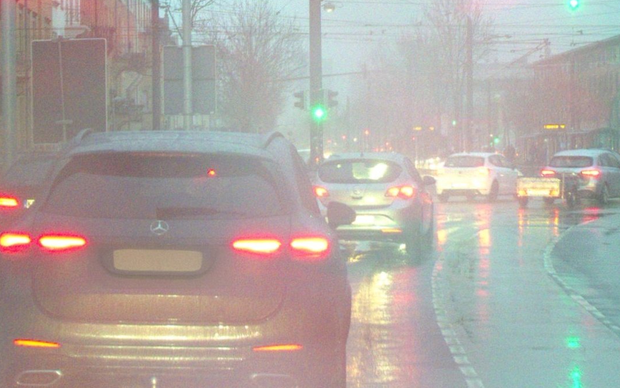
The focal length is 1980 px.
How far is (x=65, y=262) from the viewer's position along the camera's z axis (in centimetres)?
929

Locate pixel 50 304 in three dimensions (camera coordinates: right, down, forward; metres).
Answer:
(-1.22, 0.52, 9.28)

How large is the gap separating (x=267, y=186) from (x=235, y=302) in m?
0.56

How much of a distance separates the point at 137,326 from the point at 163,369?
23cm

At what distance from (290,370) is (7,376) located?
1315 mm

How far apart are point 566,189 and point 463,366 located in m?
43.5

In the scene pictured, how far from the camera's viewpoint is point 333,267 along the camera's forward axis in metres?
9.35

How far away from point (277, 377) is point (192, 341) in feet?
1.42

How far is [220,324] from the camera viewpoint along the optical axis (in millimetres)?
9244

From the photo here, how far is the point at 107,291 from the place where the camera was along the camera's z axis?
30.2ft

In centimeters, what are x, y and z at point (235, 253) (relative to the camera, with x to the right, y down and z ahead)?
(-35, 28, 931)

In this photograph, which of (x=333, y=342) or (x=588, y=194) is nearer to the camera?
(x=333, y=342)

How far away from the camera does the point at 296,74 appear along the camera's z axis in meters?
9.42

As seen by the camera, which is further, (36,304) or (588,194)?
(588,194)

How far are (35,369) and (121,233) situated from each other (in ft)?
2.46

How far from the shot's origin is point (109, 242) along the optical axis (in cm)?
930

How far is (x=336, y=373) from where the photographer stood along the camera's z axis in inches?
364

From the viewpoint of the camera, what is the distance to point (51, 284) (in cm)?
926

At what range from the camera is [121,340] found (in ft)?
30.5

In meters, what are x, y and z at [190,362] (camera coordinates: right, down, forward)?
(-0.56, 0.78, 9.26)
